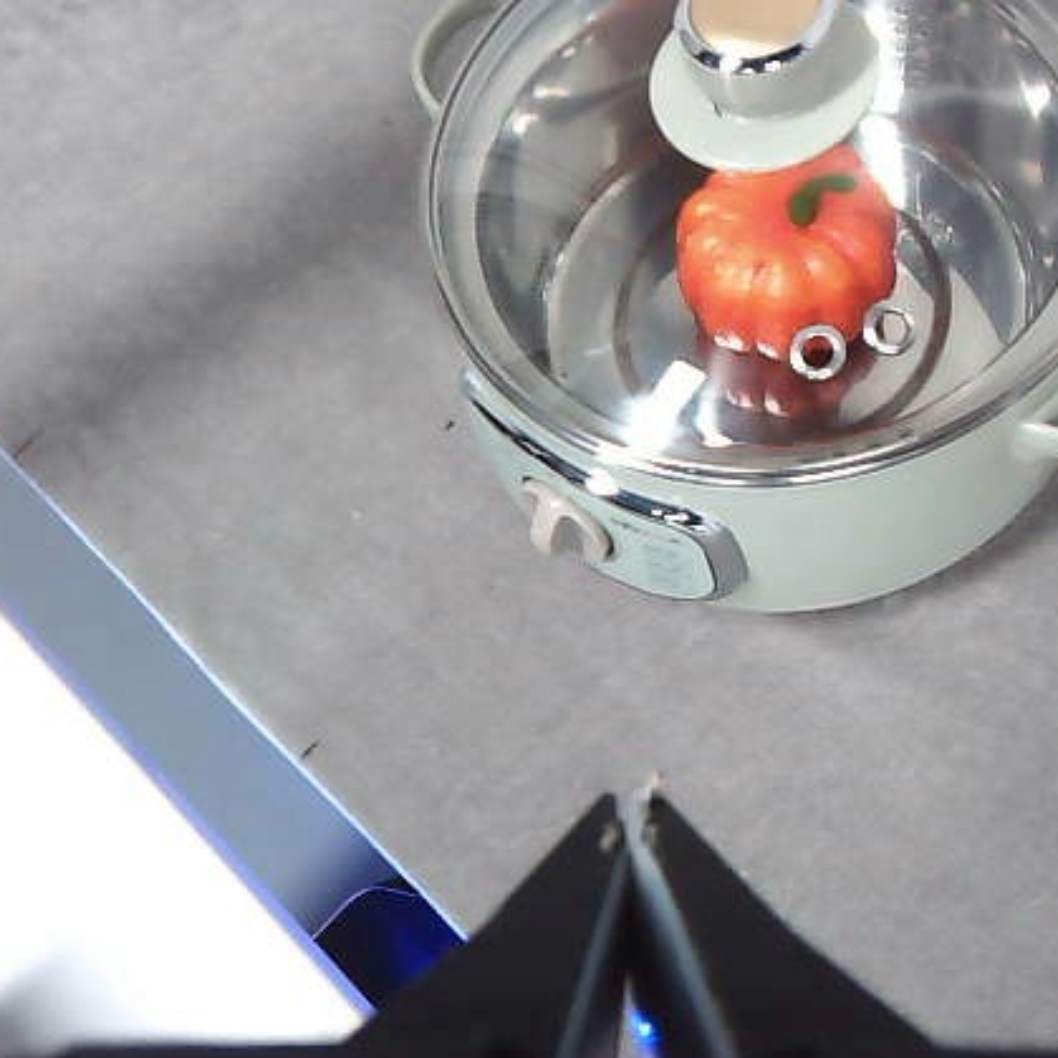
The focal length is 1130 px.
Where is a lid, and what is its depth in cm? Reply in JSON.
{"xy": [1006, 145], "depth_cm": 43.9}
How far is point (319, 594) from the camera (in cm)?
50.4
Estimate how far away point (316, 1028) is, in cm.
43.8
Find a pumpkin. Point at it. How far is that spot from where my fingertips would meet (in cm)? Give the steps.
Where the fingertips would meet: at (630, 822), depth ≈ 13.4 cm
Pumpkin: at (789, 251), depth ≈ 40.8 cm
Ahead = object depth - fingertip depth = 40.8 - 13.4 = 27.4 cm
Right of the fingertips ≈ 5.7 cm
Down from the fingertips ≈ -15.2 cm
Total distance = √(ahead² + right² + down²) = √(27.4² + 5.7² + (-15.2)²) = 31.8 cm
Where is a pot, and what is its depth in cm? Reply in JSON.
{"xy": [665, 455], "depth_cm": 35.0}
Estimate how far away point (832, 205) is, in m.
0.409
